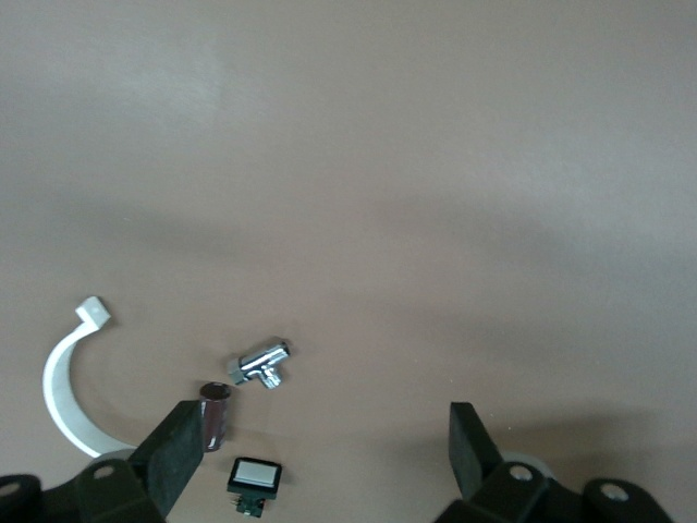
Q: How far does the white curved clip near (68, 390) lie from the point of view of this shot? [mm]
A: About 419 millimeters.
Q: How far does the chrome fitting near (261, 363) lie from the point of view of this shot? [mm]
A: About 395 millimeters.
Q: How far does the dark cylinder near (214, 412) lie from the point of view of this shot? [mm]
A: About 403 millimeters.
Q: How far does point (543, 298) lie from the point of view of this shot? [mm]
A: About 399 millimeters.
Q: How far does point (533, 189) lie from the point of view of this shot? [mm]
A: About 372 millimeters.
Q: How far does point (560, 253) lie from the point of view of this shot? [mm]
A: About 387 millimeters.
